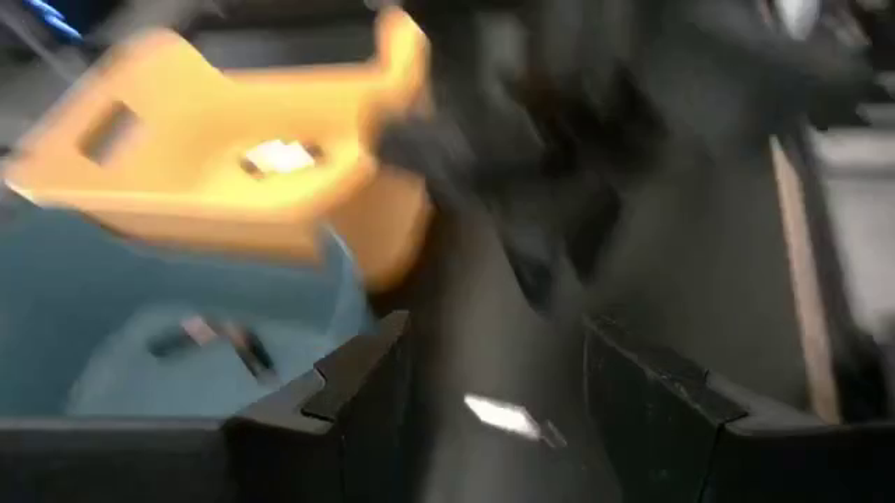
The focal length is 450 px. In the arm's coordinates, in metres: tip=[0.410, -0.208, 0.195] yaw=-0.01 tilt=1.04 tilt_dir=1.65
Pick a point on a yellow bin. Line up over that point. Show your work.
Yellow bin: pixel (169, 207)
Where the gripper would land: (521, 498)
Error right in the image ≈ -0.177 m
Error up in the image ≈ 0.125 m
Image right, in the arm's axes = (cos(yaw), sin(yaw)) = (cos(-0.01), sin(-0.01)) = (1.000, -0.010)
Image up, in the arm's axes = (-sin(yaw), cos(yaw)) = (0.010, 1.000)
Move = error right × image right + error up × image up = -0.177 × (1.000, -0.010) + 0.125 × (0.010, 1.000) = (-0.176, 0.127) m
Target = tip + move = (0.410, -0.208) + (-0.176, 0.127) = (0.234, -0.081) m
Distance to move = √((-0.176)² + 0.127²) = 0.217 m
Already lined up (within 0.02 m)? 0.217 ≥ 0.02, so no
